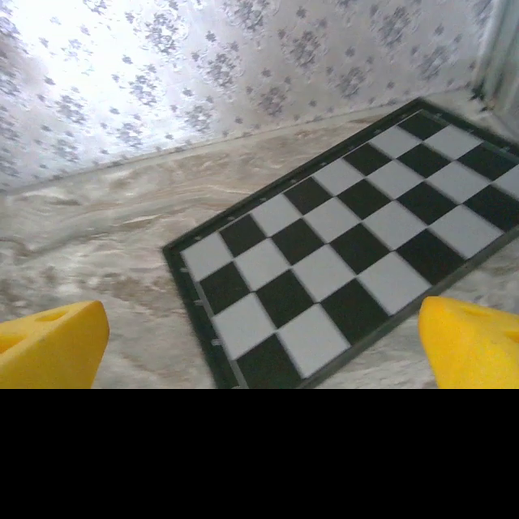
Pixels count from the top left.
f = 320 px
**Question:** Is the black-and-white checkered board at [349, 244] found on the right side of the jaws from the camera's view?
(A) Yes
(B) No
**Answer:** A

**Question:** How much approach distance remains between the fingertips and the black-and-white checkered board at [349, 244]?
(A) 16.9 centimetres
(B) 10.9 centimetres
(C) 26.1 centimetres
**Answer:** A

